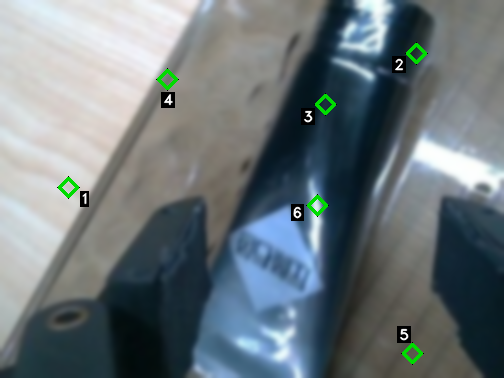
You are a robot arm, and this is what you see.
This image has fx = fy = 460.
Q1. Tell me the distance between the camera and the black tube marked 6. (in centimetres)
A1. Approximately 14.4 cm.

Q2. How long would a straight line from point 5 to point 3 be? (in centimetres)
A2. Approximately 8.9 cm.

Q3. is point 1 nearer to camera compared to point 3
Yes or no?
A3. No.

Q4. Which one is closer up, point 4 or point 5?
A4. Point 5.

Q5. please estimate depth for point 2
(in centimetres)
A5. Approximately 14.1 cm.

